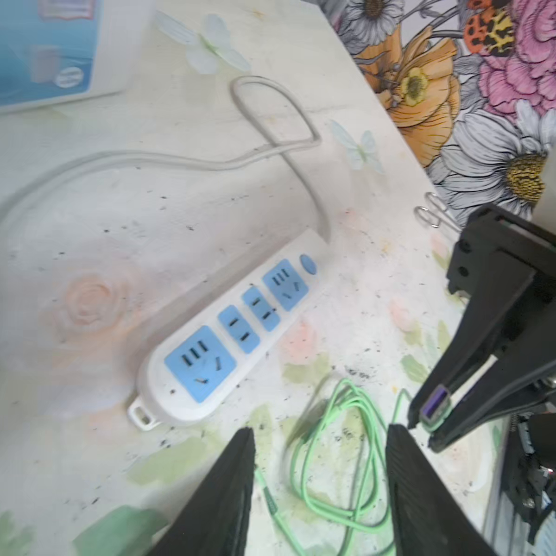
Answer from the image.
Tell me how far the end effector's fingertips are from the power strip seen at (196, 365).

~130 mm

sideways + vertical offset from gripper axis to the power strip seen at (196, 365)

left 81 mm, then down 52 mm

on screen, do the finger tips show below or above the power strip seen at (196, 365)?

below

